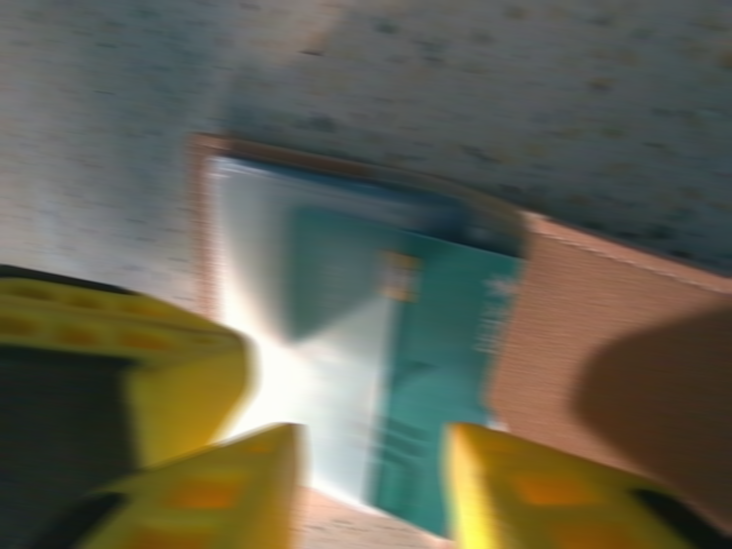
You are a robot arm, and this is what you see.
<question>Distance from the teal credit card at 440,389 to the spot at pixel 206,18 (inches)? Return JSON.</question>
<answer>{"value_in": 4.4}</answer>
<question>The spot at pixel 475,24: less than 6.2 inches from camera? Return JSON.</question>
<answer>{"value": true}</answer>
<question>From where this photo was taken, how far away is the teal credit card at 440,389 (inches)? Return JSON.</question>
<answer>{"value_in": 4.0}</answer>
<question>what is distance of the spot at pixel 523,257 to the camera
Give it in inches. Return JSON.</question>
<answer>{"value_in": 3.4}</answer>
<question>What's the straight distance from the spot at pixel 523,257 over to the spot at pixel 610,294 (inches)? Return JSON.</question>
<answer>{"value_in": 0.7}</answer>
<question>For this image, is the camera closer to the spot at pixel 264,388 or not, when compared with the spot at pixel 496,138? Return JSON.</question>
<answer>{"value": false}</answer>
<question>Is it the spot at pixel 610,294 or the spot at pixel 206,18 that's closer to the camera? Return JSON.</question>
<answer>{"value": "spot at pixel 610,294"}</answer>
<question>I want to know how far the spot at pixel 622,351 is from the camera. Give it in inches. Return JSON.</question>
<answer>{"value_in": 3.1}</answer>
